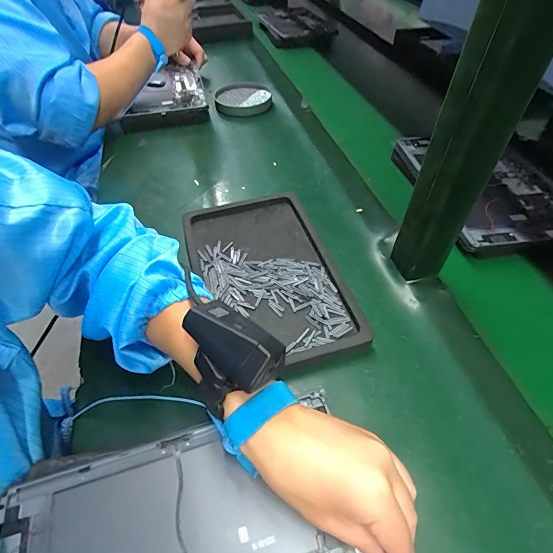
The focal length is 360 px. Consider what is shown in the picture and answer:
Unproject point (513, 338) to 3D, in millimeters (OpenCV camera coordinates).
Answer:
(258, 68, 393)

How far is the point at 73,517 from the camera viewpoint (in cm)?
26.2

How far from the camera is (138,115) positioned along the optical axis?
0.667 meters

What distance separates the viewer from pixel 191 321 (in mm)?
243

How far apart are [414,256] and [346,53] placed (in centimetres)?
93.4

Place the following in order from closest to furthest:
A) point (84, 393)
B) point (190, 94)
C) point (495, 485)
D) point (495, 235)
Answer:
point (495, 485)
point (84, 393)
point (495, 235)
point (190, 94)

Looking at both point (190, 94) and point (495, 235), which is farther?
point (190, 94)

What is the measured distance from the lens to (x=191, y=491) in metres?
0.273

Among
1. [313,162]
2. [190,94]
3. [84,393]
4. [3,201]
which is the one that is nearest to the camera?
[3,201]

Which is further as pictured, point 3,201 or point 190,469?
point 190,469

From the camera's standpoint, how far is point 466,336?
1.183 feet

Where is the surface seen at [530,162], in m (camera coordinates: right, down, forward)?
(0.386, -0.173, 0.551)

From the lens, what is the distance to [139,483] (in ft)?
0.906

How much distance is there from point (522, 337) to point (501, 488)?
17.4cm

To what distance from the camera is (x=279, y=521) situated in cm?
25.7

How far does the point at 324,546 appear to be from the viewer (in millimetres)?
246

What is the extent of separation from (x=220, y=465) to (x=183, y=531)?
0.156ft

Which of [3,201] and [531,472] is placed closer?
[3,201]

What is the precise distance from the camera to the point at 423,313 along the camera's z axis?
380 millimetres

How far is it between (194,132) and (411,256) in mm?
460

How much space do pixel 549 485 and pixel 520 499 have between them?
2.7 cm

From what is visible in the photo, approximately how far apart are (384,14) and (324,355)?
135.8 centimetres

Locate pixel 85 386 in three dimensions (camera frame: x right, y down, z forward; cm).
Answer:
(-18.0, 10.3, 34.0)
